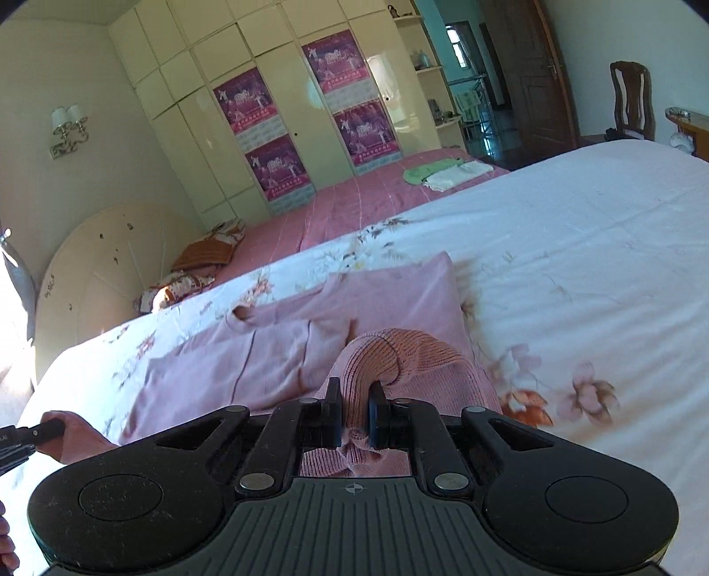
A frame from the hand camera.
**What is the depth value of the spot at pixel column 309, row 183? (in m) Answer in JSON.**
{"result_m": 2.526}

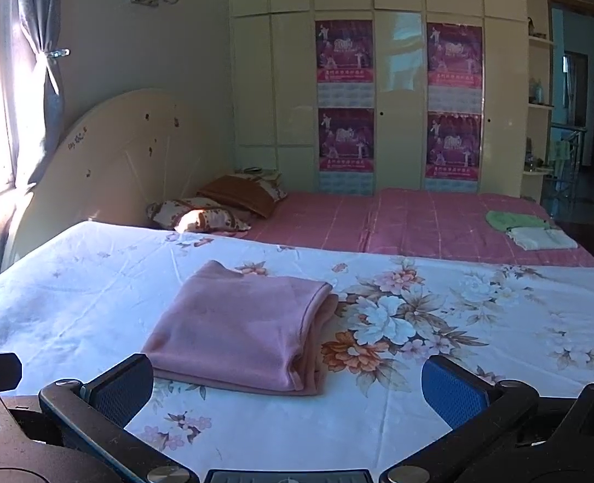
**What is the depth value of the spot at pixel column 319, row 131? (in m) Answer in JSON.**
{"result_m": 2.824}

